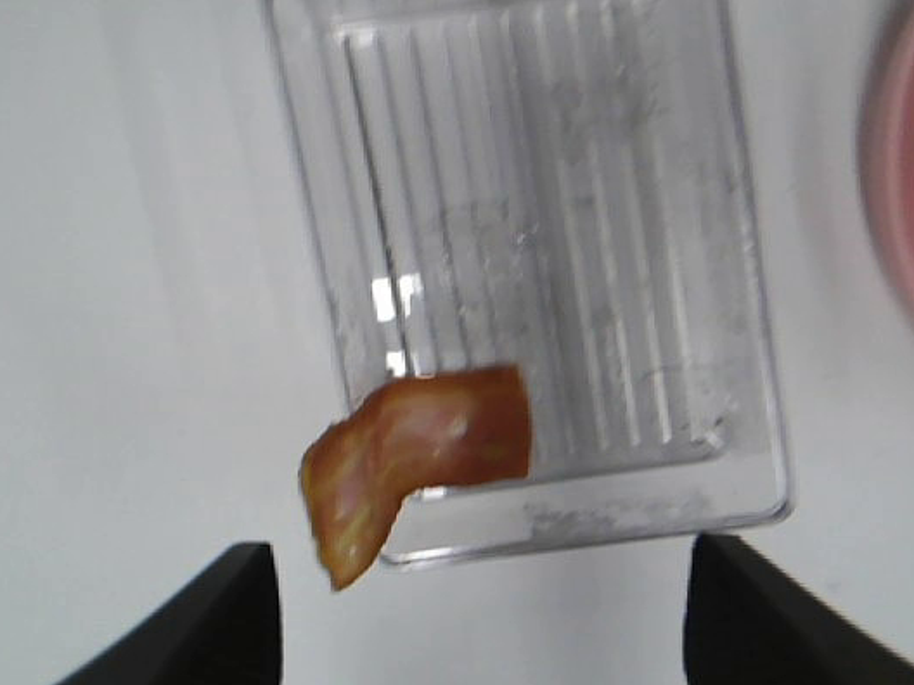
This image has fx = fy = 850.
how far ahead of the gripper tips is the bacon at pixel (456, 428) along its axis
I'd say 176 mm.
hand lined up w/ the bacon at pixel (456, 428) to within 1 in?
No
